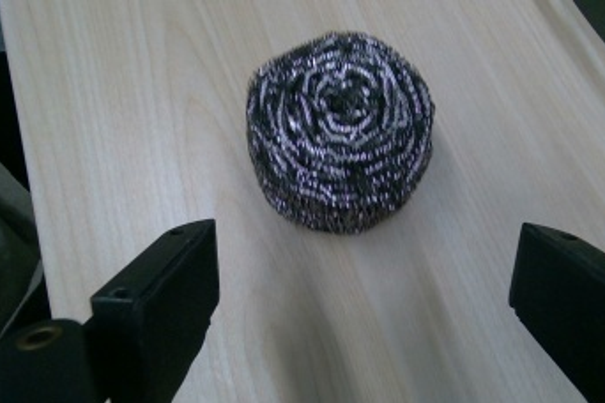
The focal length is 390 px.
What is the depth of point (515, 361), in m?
0.126
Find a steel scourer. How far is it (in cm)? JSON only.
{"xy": [338, 128], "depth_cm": 10.7}
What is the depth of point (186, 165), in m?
0.148
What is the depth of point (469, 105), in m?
0.151
